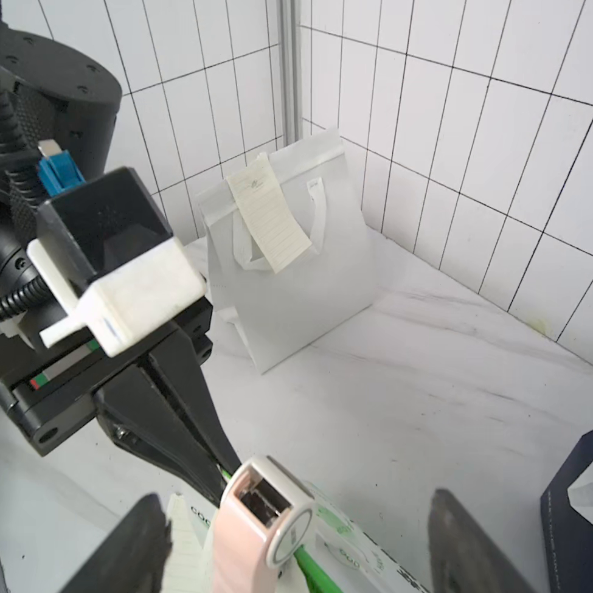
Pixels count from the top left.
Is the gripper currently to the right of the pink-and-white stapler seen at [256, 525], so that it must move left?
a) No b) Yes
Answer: b
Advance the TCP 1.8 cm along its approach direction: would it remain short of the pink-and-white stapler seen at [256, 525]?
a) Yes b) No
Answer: a
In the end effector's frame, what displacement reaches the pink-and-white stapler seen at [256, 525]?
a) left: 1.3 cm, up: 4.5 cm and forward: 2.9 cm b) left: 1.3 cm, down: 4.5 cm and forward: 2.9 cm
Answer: b
